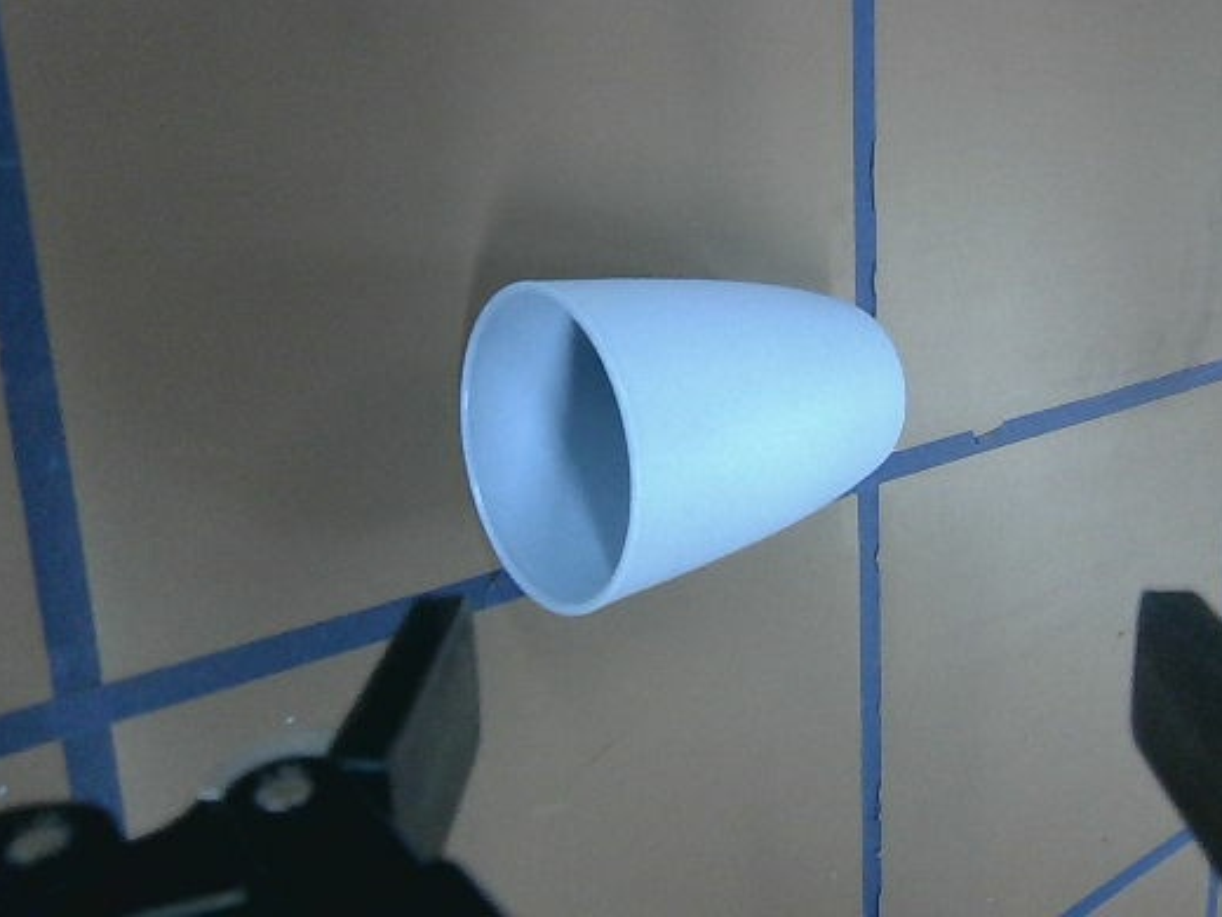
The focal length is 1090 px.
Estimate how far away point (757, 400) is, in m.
0.25
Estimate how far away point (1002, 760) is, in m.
0.43
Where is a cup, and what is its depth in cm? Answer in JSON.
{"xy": [654, 422], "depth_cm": 23.0}
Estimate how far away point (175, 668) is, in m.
0.23
